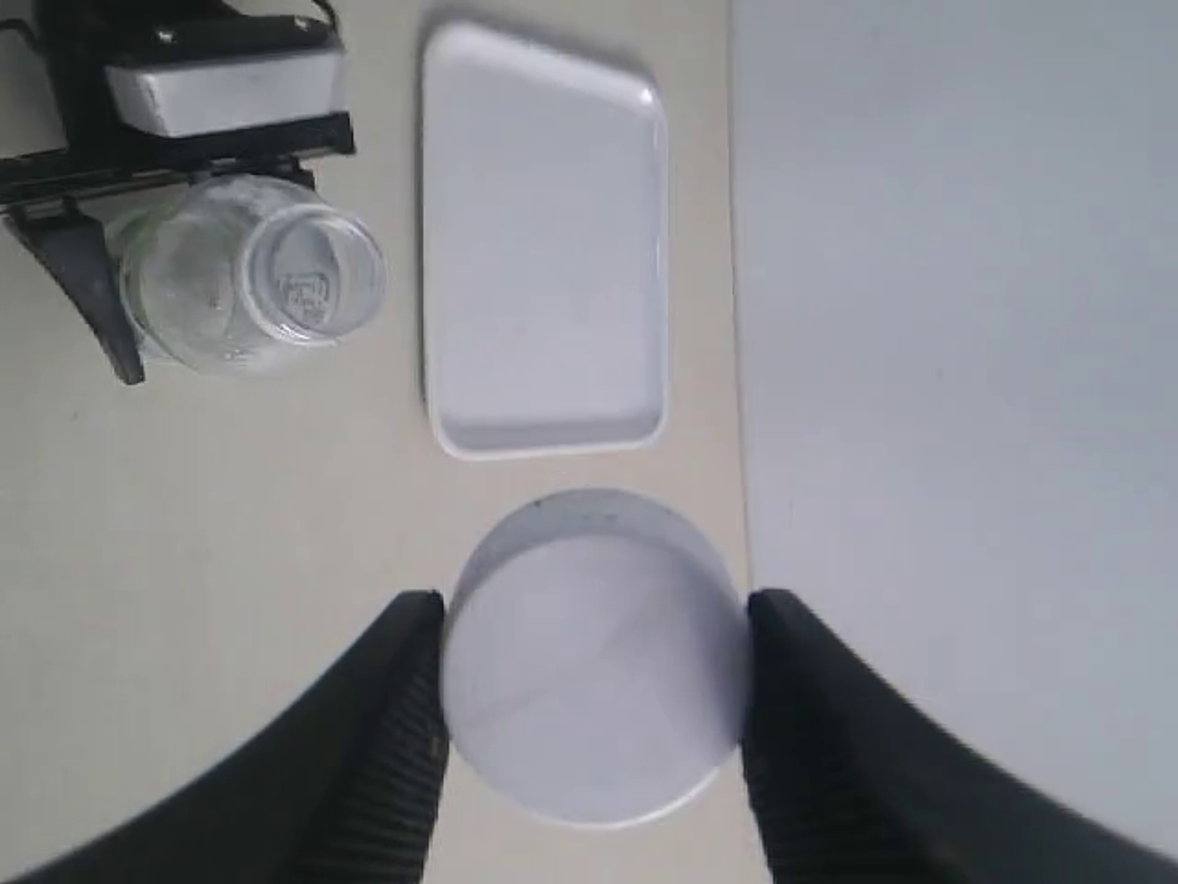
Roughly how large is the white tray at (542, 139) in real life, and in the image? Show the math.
Actual size ≈ 26.4 cm
Opposite edges: (544, 46), (544, 452)
Size in pixels = 452 − 46 = 406 px
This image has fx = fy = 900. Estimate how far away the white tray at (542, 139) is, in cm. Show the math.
Distance = focal length × actual size ÷ size in pixels = 900 × 26.4 ÷ 406 = 58.5 cm
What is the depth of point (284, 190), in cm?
31.7
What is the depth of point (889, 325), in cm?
60.3
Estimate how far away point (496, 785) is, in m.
0.07
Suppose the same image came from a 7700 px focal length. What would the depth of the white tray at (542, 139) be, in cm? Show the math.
Distance = focal length × actual size ÷ size in pixels = 7700 × 26.4 ÷ 406 = 500.7 cm
